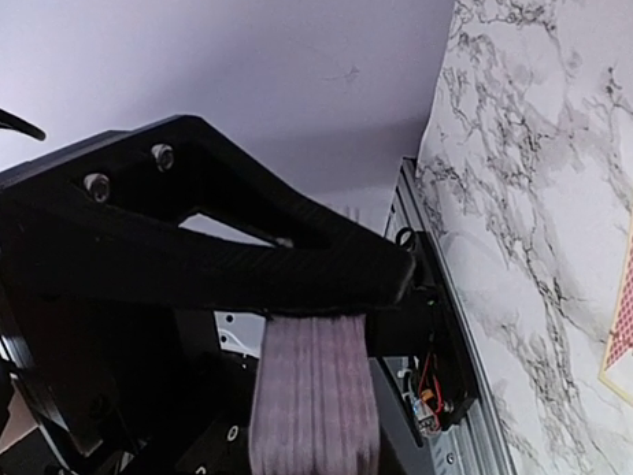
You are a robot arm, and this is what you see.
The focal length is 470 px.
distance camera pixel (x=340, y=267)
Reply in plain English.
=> Approximately 8.9 centimetres.
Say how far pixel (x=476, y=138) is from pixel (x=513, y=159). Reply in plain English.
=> approx 6.6 centimetres
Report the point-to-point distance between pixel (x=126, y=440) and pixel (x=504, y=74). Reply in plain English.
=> About 32.1 centimetres, straight-line.
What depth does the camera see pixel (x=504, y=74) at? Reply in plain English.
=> The camera is 31.0 centimetres from pixel (x=504, y=74).
